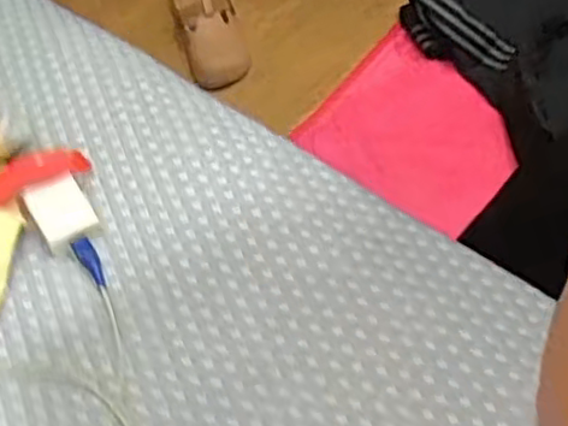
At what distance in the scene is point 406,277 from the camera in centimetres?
61.8

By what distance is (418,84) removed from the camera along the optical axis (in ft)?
4.540

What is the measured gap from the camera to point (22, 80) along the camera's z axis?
0.723 m

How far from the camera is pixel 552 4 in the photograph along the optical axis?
1.380m

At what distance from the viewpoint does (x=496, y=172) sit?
127.5 centimetres

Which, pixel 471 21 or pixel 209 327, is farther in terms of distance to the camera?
pixel 471 21

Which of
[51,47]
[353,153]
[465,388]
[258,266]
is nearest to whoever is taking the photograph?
[465,388]

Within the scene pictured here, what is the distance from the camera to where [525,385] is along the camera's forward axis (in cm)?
56.2

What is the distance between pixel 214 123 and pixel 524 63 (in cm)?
80.9

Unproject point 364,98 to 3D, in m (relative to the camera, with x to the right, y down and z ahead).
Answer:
(0.134, -0.194, 1.378)

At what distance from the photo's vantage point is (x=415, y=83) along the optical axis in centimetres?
138.4

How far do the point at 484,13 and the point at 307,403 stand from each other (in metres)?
1.003

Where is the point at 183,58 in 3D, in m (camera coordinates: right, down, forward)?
(-0.179, -0.271, 1.385)

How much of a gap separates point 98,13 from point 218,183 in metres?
0.888

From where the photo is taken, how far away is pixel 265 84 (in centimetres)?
139.1

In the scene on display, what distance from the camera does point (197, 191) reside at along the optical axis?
65.9 centimetres

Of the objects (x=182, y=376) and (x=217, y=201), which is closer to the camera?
(x=182, y=376)

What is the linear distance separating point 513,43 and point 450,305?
871 millimetres

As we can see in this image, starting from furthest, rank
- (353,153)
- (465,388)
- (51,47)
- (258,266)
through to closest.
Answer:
(353,153)
(51,47)
(258,266)
(465,388)

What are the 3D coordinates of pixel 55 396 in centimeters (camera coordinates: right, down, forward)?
(-16.9, 13.6, 55.3)

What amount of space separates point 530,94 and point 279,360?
92.4 centimetres

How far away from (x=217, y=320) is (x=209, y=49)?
88.9cm

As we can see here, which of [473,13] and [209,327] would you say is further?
[473,13]
